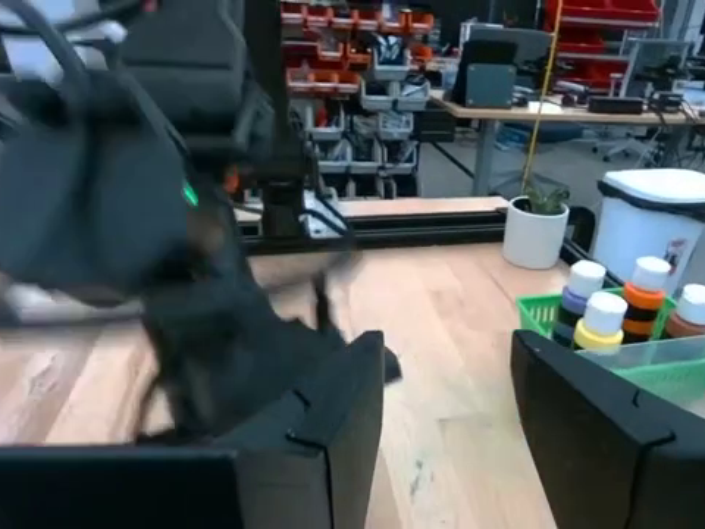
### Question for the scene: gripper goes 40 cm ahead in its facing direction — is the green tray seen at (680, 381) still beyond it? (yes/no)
No.

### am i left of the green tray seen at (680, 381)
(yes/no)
Yes.

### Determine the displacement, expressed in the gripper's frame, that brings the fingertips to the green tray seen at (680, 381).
20.6 cm right, 15.7 cm down and 21.7 cm forward.

